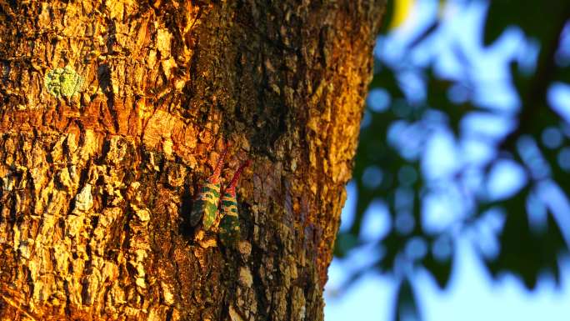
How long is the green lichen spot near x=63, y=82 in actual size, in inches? 0.7 in
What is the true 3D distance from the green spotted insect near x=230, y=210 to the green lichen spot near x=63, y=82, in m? 0.102 m
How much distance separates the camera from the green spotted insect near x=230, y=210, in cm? 54.9 cm
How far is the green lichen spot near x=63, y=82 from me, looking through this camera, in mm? 541 mm
